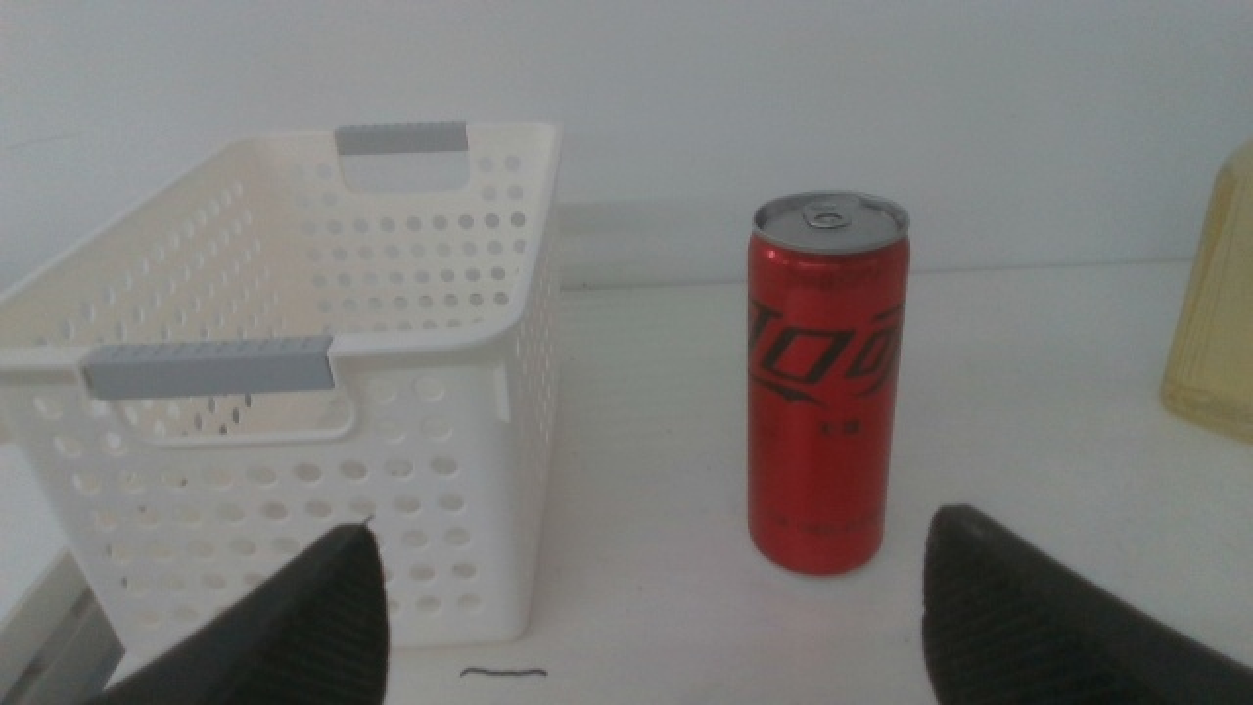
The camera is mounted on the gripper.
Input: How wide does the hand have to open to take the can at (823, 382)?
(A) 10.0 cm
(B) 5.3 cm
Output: B
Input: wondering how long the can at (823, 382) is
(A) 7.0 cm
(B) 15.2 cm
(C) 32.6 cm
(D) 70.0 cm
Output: B
